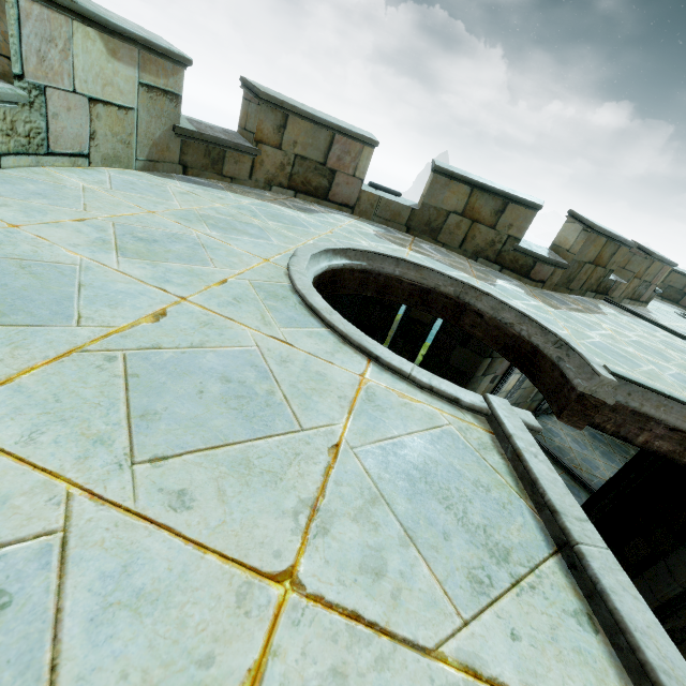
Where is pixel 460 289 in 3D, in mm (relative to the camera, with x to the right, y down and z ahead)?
(1764, -798, 5156)

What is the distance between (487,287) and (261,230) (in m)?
3.64

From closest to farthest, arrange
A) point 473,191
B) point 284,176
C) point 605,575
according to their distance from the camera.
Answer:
point 605,575 < point 284,176 < point 473,191

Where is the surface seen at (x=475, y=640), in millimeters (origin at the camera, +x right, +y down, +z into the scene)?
(405, 910, 1050)

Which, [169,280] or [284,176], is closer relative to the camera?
[169,280]

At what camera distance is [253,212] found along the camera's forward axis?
15.2 feet

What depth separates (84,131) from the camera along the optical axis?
12.1 ft

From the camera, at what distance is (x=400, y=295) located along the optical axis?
5.30 m

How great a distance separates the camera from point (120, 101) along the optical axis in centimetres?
393

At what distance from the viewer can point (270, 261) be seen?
3271 mm

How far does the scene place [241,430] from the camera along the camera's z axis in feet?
4.72

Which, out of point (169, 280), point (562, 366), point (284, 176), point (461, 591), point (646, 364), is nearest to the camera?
point (461, 591)

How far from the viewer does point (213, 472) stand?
1235mm

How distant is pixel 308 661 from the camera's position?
88 centimetres

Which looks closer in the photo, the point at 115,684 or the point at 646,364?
the point at 115,684

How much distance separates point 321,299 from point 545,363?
10.5ft

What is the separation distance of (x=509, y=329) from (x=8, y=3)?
591 centimetres

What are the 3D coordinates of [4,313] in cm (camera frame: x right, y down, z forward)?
(-153, -13, 155)

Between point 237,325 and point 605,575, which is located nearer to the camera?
point 605,575

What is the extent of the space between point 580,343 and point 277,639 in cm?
493

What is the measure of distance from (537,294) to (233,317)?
628 centimetres

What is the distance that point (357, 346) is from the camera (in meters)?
2.32

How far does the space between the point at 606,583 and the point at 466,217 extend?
7096 mm
